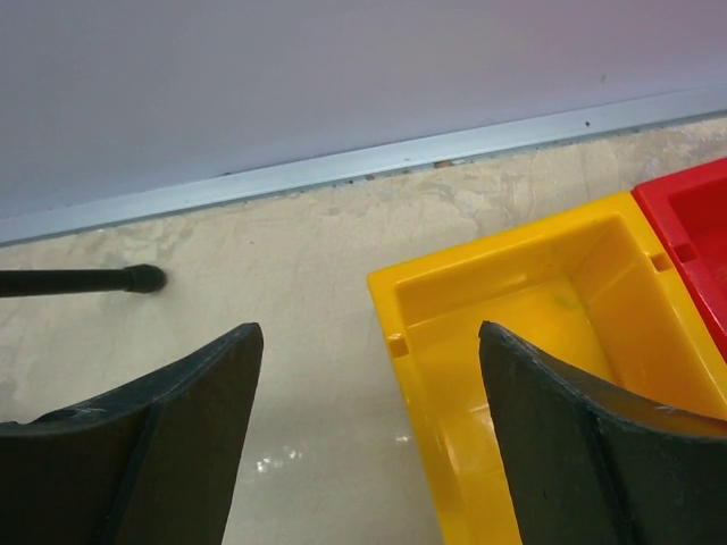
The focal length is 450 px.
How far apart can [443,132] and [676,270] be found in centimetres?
17.5

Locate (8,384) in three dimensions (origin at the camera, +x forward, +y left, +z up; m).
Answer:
(0.282, 0.232, -0.067)

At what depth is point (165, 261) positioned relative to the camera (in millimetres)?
297

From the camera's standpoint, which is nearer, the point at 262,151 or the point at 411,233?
the point at 411,233

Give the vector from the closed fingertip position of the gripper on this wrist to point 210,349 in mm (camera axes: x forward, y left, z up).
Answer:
(-35, 40, 0)

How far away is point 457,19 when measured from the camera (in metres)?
0.233

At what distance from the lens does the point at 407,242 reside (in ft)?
0.921

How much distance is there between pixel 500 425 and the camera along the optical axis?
12.5cm

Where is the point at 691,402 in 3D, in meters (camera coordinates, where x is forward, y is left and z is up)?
(0.176, -0.127, -0.049)

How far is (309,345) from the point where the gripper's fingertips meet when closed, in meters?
0.124

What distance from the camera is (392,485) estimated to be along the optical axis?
0.236 m

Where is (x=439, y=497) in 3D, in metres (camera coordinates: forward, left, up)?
(0.161, -0.024, -0.079)

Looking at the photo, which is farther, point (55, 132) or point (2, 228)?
point (2, 228)

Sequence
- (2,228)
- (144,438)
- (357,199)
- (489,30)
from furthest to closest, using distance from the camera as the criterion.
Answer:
(2,228) > (357,199) > (489,30) > (144,438)

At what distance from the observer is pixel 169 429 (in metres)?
0.083

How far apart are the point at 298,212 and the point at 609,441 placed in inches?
9.99

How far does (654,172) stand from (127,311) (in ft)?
1.136

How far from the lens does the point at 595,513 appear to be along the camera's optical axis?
0.072 meters

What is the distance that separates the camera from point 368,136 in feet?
0.985

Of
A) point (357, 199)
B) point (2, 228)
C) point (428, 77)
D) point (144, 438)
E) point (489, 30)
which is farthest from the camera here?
point (2, 228)

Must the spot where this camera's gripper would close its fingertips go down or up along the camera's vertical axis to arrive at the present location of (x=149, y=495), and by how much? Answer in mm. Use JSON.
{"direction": "down", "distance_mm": 19}

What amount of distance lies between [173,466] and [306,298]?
194 mm

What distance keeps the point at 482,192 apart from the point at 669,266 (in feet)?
0.423

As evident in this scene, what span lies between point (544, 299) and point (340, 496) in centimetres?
15.7

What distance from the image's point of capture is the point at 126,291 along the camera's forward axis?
0.268 meters

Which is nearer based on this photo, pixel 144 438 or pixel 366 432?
pixel 144 438

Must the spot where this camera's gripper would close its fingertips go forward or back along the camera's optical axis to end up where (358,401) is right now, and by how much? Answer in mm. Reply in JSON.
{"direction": "forward", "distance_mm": 103}
